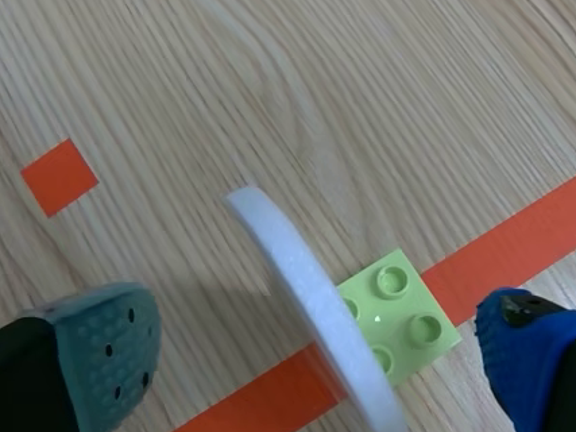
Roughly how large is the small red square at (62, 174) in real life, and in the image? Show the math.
Real span ≈ 2.0 cm
Opposite edges: (34, 194), (84, 160)
Span in pixels = √((84 − 34)² + (194 − 160)²) = 60 px
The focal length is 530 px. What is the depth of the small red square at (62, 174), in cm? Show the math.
Distance from the camera = focal length × real span ÷ span in pixels = 530 × 2.0 ÷ 60 = 17.7 cm
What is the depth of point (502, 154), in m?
0.186
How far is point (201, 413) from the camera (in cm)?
16.6
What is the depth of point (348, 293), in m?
0.169
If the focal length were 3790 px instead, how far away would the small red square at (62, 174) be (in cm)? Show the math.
Distance from the camera = focal length × real span ÷ span in pixels = 3790 × 2.0 ÷ 60 = 126.3 cm
